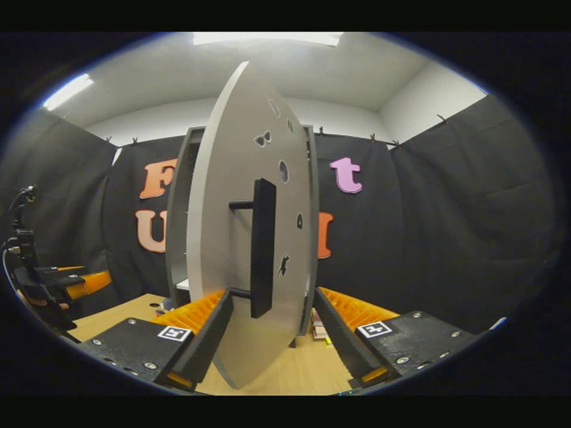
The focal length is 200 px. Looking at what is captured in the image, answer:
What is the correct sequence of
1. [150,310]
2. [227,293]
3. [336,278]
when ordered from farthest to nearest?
[336,278] → [150,310] → [227,293]

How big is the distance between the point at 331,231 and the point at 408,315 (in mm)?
996

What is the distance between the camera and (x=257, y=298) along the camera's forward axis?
0.144 meters

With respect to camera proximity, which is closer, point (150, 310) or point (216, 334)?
point (216, 334)

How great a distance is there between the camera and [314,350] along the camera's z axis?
49.6 cm

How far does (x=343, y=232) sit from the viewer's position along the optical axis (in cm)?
104.1

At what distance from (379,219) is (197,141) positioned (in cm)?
104.0

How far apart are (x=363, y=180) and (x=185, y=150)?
3.284ft

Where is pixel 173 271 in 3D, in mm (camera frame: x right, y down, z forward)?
(-321, 189, 455)

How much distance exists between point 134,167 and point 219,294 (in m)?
1.192

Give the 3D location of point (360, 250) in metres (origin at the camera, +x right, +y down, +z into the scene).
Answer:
(0.432, 0.234, 1.011)

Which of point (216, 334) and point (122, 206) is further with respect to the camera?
point (122, 206)

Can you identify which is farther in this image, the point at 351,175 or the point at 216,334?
the point at 351,175

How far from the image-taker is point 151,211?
862mm

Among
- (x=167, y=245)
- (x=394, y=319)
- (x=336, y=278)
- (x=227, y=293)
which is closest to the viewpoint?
(x=394, y=319)

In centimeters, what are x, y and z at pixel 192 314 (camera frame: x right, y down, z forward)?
(-5.6, 7.1, 9.1)

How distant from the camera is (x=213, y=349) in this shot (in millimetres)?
75

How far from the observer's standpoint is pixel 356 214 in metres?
1.060

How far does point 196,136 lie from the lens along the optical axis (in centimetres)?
55.3

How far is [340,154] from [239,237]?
118.2cm

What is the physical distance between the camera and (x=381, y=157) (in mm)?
1131

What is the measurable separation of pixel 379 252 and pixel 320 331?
2.119ft

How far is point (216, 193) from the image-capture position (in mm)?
147
